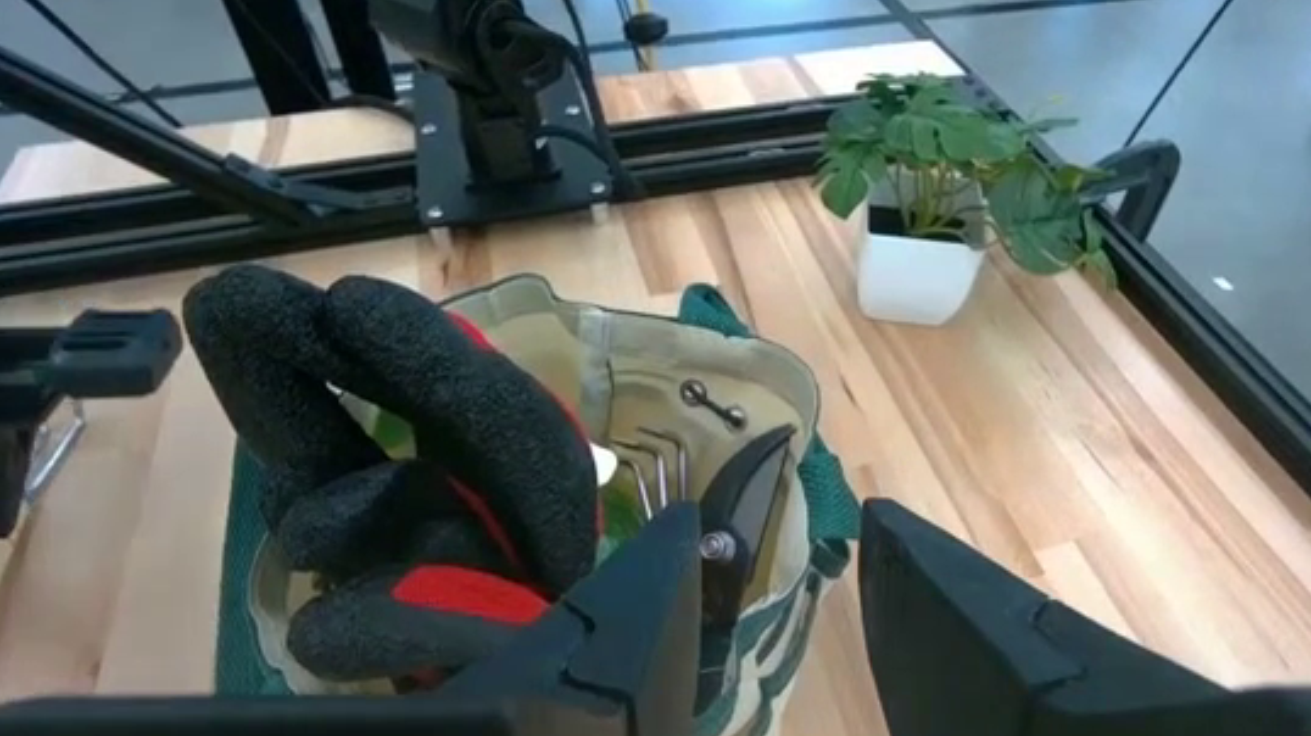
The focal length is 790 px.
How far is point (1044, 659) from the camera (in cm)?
6.4
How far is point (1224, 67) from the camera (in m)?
2.523
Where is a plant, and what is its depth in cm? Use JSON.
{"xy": [956, 149], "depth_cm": 37.7}
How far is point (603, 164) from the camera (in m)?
0.545
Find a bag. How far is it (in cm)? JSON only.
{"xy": [610, 357], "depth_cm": 28.7}
